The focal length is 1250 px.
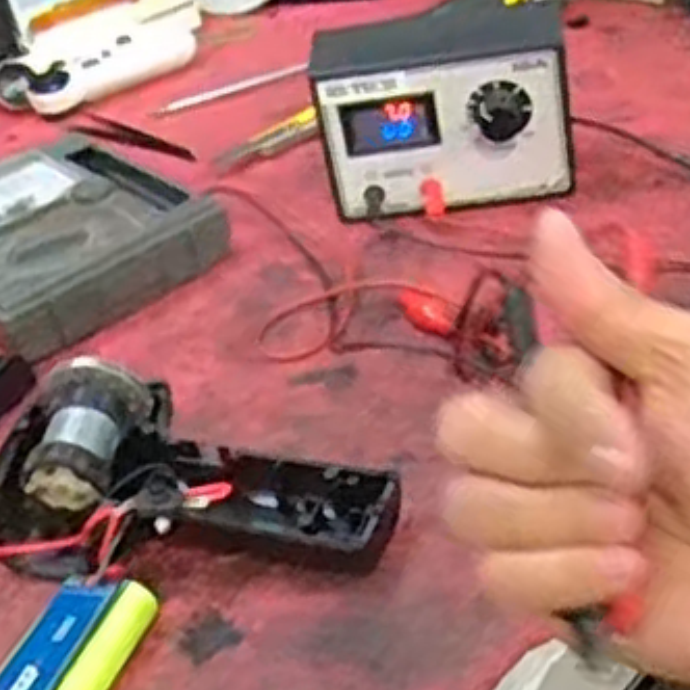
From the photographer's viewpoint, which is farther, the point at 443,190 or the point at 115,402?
the point at 443,190

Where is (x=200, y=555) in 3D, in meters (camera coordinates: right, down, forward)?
(-0.052, 0.077, 0.460)

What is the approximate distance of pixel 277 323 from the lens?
0.578 meters

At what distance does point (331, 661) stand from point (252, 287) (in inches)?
9.38

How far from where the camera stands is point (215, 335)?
0.577 metres

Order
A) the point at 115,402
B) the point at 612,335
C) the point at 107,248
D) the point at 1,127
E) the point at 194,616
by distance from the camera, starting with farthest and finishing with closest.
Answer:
the point at 1,127, the point at 107,248, the point at 115,402, the point at 194,616, the point at 612,335

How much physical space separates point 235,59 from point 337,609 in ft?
1.614

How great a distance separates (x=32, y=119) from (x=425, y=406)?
16.63 inches

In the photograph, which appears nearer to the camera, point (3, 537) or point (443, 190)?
point (3, 537)

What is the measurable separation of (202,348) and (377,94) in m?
0.148

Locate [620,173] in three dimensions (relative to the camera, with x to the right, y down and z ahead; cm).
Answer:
(13.8, -8.6, 61.9)

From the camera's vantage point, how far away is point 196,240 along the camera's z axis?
608mm

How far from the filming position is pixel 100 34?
84.8 cm

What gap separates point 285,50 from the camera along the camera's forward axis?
0.817m

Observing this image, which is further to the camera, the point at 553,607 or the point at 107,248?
the point at 107,248

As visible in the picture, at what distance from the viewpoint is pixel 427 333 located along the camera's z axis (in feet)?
1.770

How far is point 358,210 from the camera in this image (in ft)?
2.088

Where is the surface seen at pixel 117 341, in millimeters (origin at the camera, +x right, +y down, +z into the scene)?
(-103, -1, 582)

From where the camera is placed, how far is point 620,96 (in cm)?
70.7

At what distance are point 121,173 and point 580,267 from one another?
416 millimetres

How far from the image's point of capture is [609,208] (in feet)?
1.990

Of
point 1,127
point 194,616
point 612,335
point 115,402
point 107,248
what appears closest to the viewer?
point 612,335

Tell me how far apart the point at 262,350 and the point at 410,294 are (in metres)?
0.071
